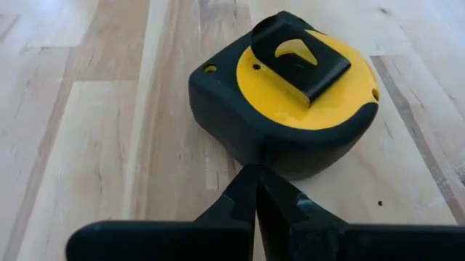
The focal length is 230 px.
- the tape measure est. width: 7 centimeters
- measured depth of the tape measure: 10 centimeters
